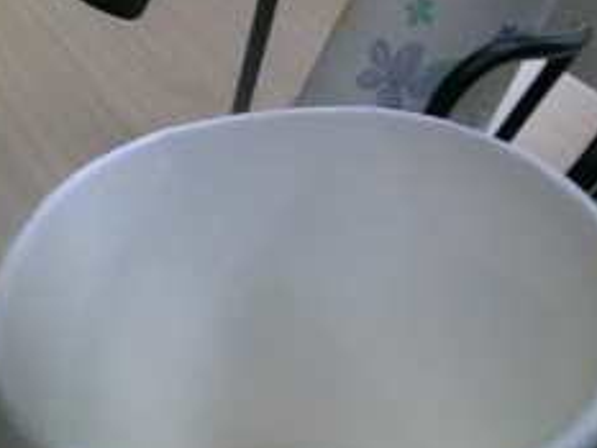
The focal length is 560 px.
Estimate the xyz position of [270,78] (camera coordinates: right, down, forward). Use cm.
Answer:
(-1.9, -9.4, 35.6)

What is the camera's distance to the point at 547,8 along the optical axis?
0.545 feet

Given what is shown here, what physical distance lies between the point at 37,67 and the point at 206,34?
123 millimetres

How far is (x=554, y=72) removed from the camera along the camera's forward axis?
0.192 metres

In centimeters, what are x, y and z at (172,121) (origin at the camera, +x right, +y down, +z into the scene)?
(-6.8, -5.5, 29.4)

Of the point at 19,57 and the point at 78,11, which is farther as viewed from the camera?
the point at 78,11

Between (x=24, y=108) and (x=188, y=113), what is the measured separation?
86 mm

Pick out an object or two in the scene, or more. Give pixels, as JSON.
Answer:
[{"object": "single paper cup", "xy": [321, 331]}]

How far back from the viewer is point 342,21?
0.185 meters

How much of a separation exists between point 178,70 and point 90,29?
6.5 centimetres

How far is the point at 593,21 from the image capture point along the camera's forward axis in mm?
1434

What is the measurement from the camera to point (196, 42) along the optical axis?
1.189 feet

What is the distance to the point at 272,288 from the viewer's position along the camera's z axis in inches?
4.13

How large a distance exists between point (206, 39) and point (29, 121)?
0.149 meters

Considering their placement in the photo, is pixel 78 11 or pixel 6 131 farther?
pixel 78 11

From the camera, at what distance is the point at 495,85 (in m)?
0.176

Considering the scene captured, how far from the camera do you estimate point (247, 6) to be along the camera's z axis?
0.423m
